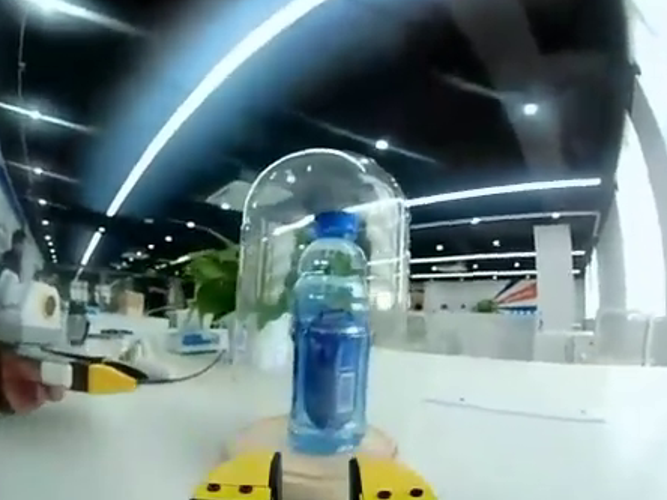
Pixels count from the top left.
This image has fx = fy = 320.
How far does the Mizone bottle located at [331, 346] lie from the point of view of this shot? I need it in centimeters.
About 23.6cm from the camera.
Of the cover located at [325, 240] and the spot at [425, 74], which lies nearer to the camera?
That's the cover located at [325, 240].
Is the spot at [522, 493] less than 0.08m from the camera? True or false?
False.
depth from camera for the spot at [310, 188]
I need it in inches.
Around 10.3in.
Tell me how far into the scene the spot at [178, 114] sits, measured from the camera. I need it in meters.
Estimated at 2.620m.
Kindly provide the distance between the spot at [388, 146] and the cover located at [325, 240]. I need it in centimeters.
About 344.0cm.
